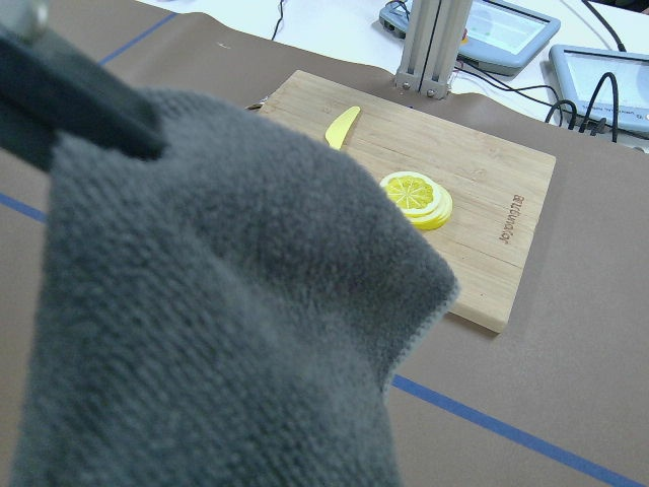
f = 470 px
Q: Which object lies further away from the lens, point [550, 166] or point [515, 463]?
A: point [550, 166]
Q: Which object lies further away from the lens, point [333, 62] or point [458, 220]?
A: point [333, 62]
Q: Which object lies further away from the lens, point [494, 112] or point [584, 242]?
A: point [494, 112]
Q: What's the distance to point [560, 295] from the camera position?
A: 417 millimeters
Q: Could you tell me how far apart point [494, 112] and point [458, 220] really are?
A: 215 millimeters
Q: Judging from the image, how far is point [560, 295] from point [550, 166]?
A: 159 millimeters
